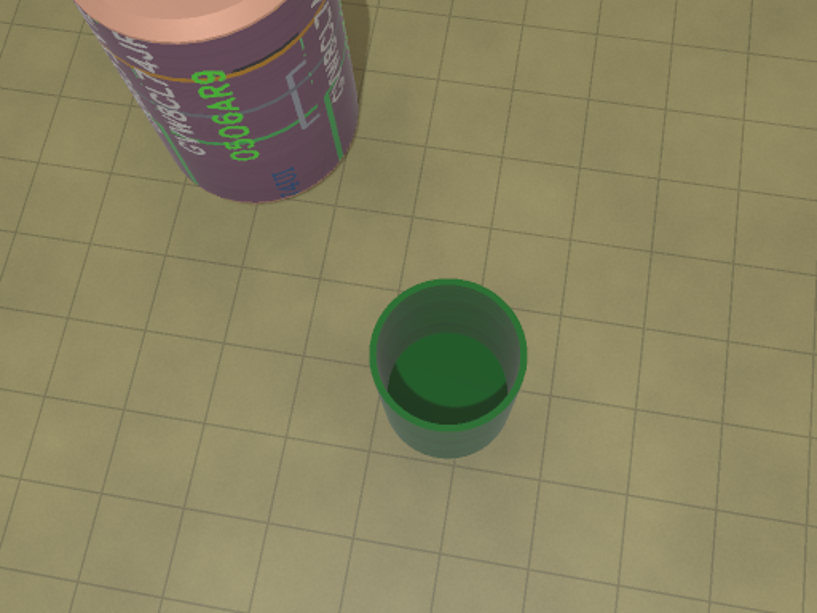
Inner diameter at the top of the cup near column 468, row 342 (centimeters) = 4.1 centimetres
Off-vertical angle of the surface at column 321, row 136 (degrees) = 0°
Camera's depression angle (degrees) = 73°
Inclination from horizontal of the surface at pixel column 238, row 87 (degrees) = 90°
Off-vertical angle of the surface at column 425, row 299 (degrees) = 0°
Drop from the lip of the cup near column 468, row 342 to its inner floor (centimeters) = 5.1 centimetres
